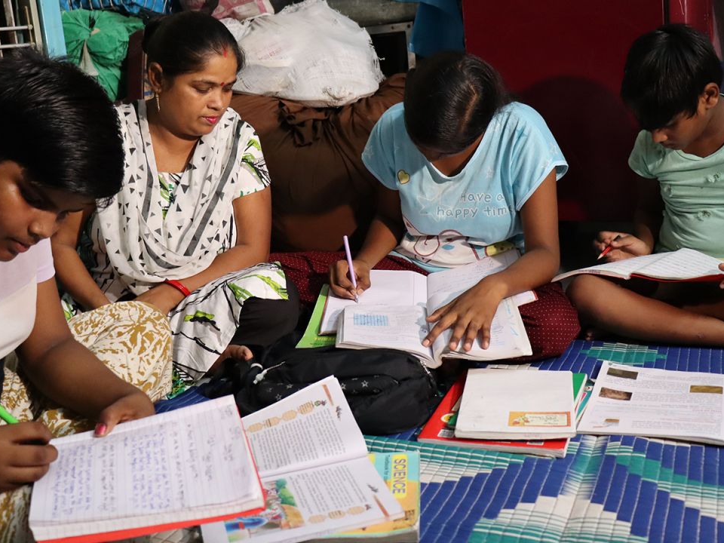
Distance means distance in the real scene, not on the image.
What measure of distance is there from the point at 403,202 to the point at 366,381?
574mm

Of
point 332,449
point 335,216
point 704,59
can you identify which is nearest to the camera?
point 332,449

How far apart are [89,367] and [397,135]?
1020 millimetres

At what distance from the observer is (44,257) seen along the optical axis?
4.23 feet

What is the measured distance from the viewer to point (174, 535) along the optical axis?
1269 millimetres

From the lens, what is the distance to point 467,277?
1880 mm

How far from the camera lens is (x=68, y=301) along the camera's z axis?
6.27 ft

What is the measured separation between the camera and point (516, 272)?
178 centimetres

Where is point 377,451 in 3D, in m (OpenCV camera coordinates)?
(0.03, 0.34, 1.55)

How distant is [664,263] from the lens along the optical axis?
5.89ft

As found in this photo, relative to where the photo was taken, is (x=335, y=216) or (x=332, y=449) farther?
(x=335, y=216)

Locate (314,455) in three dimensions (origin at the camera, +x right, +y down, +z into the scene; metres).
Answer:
(-0.07, 0.29, 1.27)

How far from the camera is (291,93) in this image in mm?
2494

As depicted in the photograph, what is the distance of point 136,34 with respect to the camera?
8.47ft

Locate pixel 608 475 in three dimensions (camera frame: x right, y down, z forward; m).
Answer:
(0.42, 0.34, 1.38)

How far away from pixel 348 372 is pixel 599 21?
123 centimetres

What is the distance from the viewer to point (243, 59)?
2.05 meters

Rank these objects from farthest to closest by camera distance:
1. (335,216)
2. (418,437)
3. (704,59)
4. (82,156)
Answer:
1. (335,216)
2. (704,59)
3. (418,437)
4. (82,156)

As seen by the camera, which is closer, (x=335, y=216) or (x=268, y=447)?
(x=268, y=447)

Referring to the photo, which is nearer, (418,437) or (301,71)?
(418,437)

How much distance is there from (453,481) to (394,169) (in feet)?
2.85

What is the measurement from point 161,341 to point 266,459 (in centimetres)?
38

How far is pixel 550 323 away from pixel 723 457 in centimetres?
50
